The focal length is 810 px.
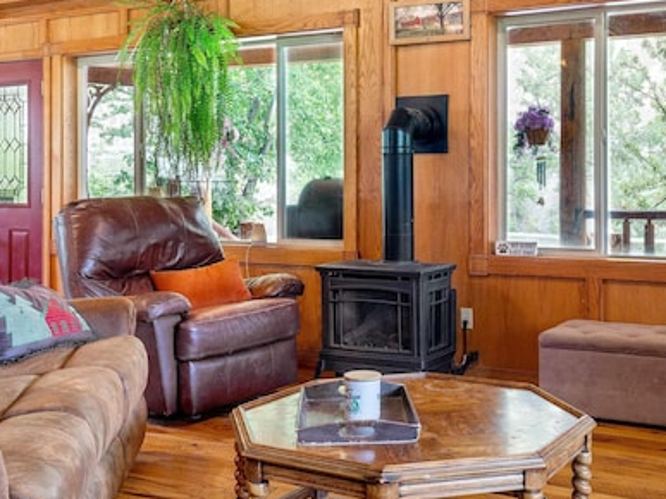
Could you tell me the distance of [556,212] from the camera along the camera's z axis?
14.1 ft

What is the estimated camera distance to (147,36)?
5.09 meters

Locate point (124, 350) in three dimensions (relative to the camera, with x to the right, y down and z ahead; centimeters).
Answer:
(-75, 36, 308)

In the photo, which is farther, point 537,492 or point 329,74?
point 329,74

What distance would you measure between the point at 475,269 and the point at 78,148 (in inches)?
130

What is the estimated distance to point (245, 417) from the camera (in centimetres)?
232

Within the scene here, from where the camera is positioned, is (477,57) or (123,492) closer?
(123,492)

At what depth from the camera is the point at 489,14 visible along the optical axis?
431 centimetres

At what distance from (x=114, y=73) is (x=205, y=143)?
4.56 feet

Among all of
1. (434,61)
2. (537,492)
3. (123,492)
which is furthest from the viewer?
(434,61)

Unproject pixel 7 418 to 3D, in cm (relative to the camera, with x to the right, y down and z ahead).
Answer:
(-87, 45, 231)

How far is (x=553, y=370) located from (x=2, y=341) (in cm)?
226

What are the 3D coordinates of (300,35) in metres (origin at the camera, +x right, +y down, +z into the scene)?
(-0.20, -1.34, 5.06)

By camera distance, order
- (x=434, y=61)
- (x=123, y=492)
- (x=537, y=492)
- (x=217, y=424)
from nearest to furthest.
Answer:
(x=537, y=492) < (x=123, y=492) < (x=217, y=424) < (x=434, y=61)

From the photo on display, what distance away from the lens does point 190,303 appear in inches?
156

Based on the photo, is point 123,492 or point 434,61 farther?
point 434,61

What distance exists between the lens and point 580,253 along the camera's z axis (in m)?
4.22

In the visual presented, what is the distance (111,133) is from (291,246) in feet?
6.01

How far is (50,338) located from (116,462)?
0.62 metres

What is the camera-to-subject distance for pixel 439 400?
7.98 feet

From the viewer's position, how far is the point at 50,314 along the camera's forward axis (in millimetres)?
3164

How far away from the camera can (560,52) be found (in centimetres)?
424

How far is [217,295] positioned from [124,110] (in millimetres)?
2347
